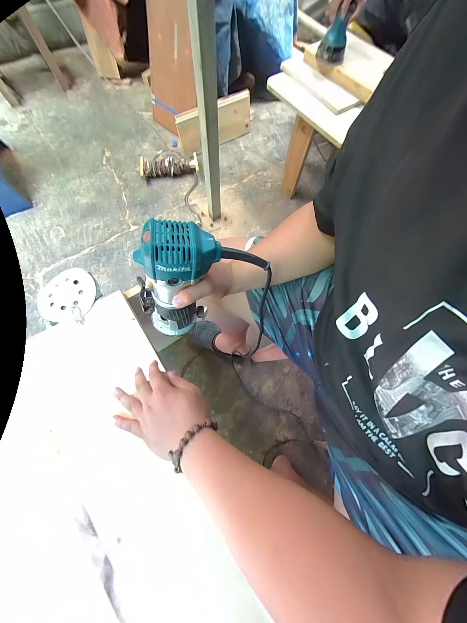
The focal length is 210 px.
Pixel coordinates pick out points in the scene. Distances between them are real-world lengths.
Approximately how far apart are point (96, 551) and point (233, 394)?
0.634 m

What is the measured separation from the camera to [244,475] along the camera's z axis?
0.768 feet

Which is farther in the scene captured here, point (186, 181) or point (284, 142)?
point (284, 142)

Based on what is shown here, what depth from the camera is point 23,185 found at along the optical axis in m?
1.209

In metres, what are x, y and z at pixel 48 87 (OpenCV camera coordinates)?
(-1.387, -1.675, 1.555)

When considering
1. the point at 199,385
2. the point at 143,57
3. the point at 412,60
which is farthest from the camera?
the point at 143,57

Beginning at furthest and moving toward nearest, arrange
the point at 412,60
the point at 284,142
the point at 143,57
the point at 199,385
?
the point at 143,57 > the point at 284,142 > the point at 199,385 > the point at 412,60

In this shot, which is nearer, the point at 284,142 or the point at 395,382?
the point at 395,382

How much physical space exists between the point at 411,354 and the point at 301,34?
9.519ft

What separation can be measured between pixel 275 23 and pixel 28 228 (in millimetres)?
1911

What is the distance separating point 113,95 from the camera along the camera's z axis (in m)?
1.478

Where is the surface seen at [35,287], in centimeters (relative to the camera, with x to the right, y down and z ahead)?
(-96.8, -11.8, 101.3)

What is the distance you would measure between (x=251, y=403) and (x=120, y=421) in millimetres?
648

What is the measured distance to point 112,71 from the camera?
4.962 ft

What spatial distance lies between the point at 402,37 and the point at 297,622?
75.26 inches

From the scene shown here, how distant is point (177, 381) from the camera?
35.2cm

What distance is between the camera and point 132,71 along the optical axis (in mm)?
1571

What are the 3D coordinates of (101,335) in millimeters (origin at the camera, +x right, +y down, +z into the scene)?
(-282, 52, 443)

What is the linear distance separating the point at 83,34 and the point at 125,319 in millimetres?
2262

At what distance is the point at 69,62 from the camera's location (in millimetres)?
1516

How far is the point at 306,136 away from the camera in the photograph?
967mm

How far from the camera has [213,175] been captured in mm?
963

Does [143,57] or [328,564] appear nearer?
[328,564]
